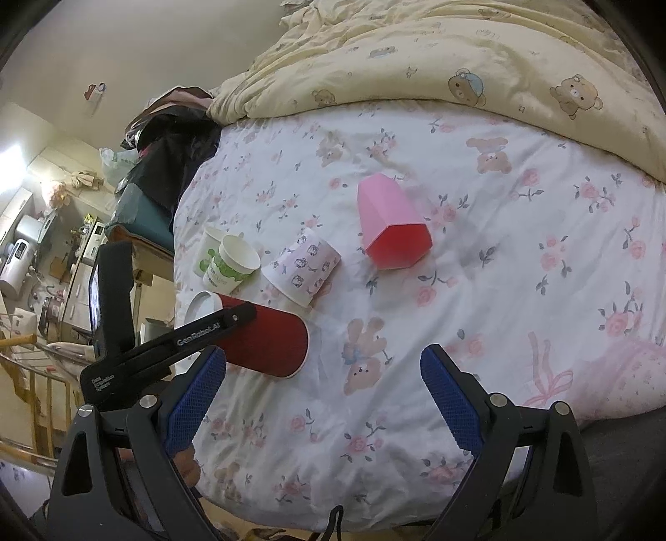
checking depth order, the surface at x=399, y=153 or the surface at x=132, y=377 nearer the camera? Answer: The surface at x=132, y=377
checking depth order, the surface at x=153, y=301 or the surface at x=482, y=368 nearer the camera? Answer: The surface at x=482, y=368
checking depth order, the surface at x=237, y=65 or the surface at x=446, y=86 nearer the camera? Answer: The surface at x=446, y=86
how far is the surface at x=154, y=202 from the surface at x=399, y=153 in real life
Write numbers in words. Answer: Seventy centimetres
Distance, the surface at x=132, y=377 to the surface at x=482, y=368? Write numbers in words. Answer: Twenty-five centimetres
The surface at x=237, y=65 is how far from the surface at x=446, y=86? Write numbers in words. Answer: One hundred forty-three centimetres
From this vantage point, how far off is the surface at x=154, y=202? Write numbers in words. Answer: Sixty-three centimetres
